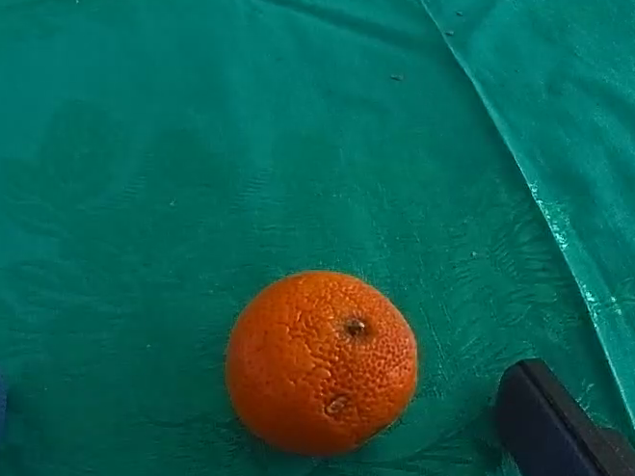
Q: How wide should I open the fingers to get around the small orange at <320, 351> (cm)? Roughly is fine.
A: 3 centimetres.
